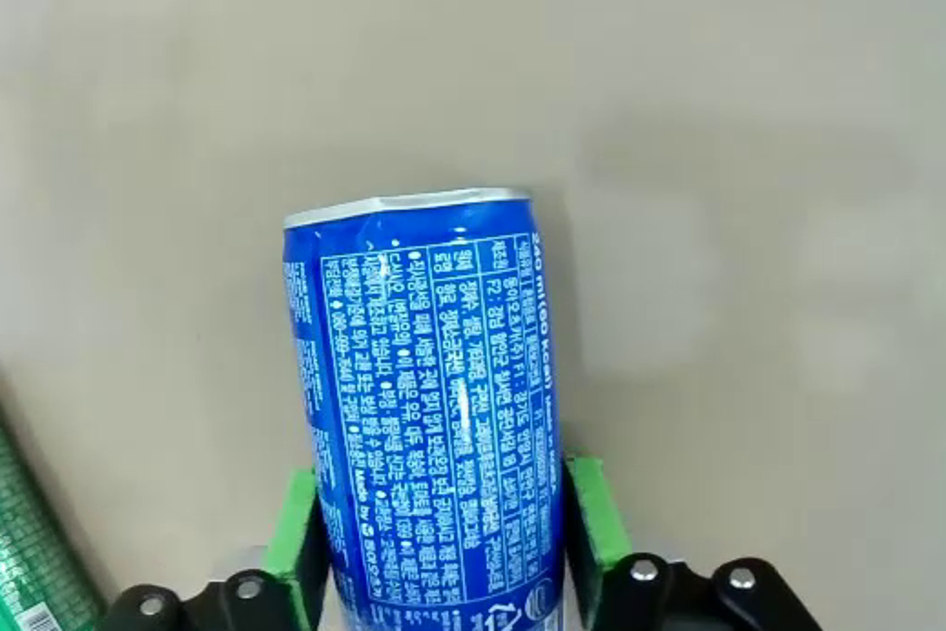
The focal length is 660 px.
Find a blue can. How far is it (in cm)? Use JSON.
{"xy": [427, 405], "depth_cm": 10.7}
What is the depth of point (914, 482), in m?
0.113
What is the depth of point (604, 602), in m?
0.093
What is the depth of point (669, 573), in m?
0.096
